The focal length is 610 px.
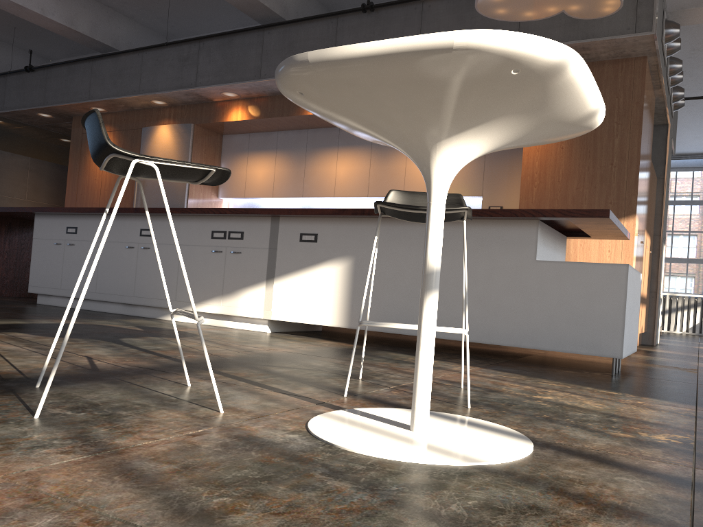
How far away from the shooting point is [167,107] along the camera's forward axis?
8.40 meters

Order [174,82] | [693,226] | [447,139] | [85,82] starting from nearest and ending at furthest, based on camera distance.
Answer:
1. [447,139]
2. [174,82]
3. [85,82]
4. [693,226]

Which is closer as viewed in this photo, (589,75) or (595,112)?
(589,75)

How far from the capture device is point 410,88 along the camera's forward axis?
144 cm

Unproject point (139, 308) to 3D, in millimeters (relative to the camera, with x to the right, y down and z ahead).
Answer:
(-2145, 286, 5487)

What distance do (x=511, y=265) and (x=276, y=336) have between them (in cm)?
179

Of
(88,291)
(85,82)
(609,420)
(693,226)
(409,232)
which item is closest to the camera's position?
(609,420)

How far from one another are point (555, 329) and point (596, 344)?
0.83ft

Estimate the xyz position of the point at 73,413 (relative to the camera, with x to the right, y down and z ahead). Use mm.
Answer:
(-806, 363, 1614)

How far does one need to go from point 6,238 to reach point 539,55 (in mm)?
7346

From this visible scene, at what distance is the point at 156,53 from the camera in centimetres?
784

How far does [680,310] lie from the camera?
1329cm

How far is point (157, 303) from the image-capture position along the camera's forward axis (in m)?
5.31

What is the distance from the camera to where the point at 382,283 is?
169 inches

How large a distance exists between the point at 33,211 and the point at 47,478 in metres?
5.74

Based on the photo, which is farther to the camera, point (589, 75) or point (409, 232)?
point (409, 232)

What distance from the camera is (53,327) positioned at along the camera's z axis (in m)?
3.87

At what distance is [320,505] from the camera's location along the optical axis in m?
1.07

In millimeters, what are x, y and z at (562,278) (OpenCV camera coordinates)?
(1129, 13, 3705)

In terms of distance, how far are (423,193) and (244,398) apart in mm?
1150

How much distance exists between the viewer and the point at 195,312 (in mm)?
1742

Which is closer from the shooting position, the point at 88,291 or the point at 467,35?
the point at 467,35

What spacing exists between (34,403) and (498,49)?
1.53m
